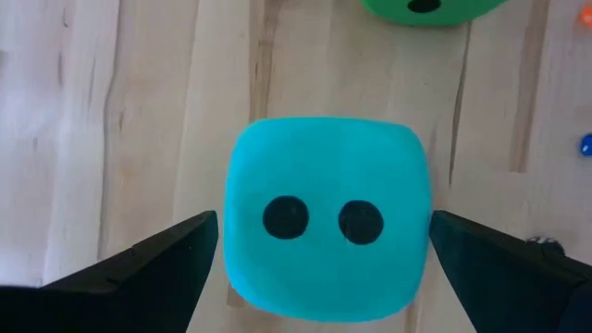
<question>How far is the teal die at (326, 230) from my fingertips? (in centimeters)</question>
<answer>0.4cm.</answer>
